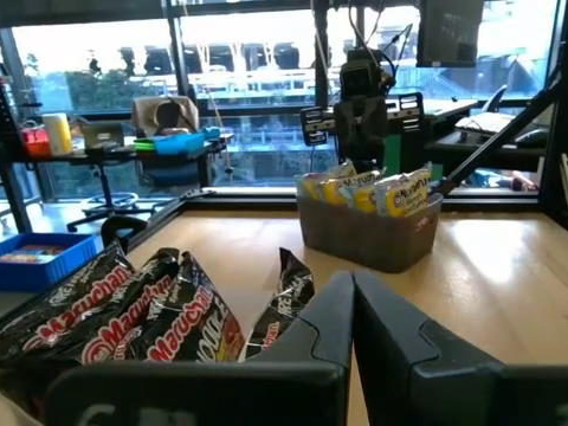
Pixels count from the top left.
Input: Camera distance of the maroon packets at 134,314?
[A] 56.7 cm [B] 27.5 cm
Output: [B]
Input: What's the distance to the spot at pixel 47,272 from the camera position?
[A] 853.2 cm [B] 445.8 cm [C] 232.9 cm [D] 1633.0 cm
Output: [C]
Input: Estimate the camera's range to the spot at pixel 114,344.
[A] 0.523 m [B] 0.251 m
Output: [B]
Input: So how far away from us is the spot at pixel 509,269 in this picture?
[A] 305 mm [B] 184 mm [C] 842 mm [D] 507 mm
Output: [D]
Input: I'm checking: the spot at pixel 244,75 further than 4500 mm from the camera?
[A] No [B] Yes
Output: [A]
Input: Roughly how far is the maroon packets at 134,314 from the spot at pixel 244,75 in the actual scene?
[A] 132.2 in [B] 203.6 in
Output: [A]
